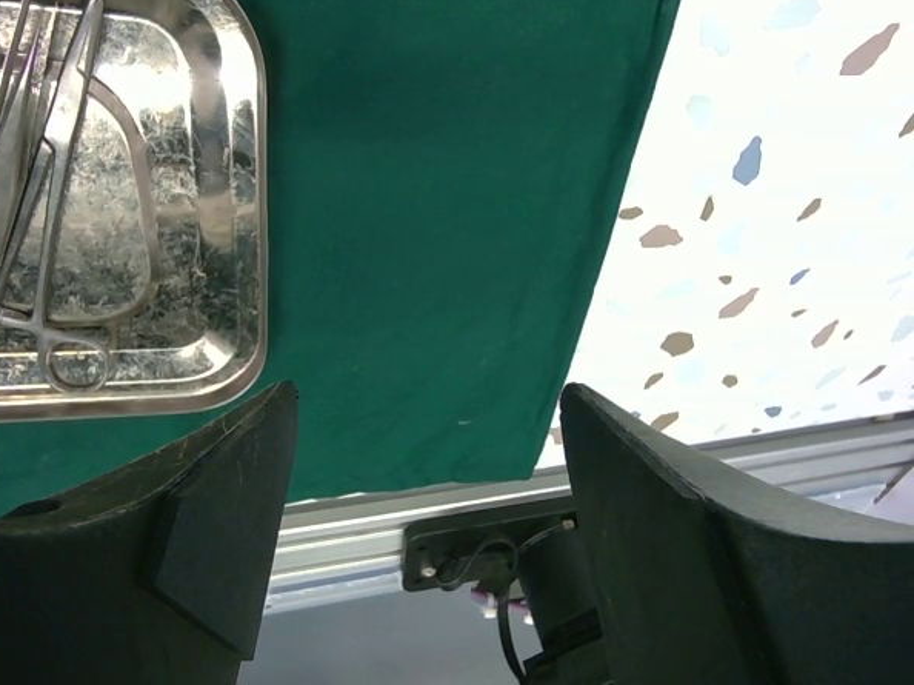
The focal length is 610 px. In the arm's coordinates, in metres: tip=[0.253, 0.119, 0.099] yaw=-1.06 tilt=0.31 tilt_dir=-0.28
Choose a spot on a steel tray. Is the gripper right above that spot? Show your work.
Steel tray: at (163, 257)
Where the gripper would land: (375, 228)
Error right in the image ≈ -0.073 m
Error up in the image ≈ -0.001 m
Image right, in the arm's axes = (cos(yaw), sin(yaw)) = (cos(-1.06), sin(-1.06)) = (0.489, -0.872)
Image up, in the arm's axes = (-sin(yaw), cos(yaw)) = (0.872, 0.489)
Move = error right * image right + error up * image up = -0.073 * (0.489, -0.872) + (-0.001) * (0.872, 0.489) = (-0.037, 0.063) m
New position = tip + move = (0.253, 0.119) + (-0.037, 0.063) = (0.216, 0.182) m
Length of the move = sqrt((-0.037)^2 + 0.063^2) = 0.073 m
Lined up (within 0.02 m)? 0.073 >= 0.02, so no
